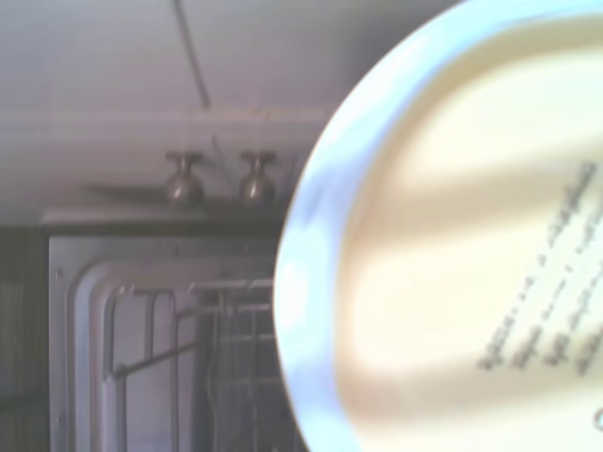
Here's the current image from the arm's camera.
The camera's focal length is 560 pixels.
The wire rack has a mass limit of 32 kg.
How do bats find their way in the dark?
Many bats make high-pitched sounds and listen for the echoes.
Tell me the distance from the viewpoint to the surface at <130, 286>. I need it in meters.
0.489 m.
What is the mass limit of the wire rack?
32 kg
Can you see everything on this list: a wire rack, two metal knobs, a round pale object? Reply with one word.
Yes
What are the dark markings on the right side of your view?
Lines of blurry text
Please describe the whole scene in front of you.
A round, cream-coloured object with a pale, shiny rim and blurry text fills the right side of my view. Behind it on the left, a wire rack sits in a metal surround. Two metal knobs are above the rack, in front of a pale surface.
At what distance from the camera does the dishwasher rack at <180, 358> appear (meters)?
0.495 m.
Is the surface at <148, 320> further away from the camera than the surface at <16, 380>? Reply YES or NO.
NO.
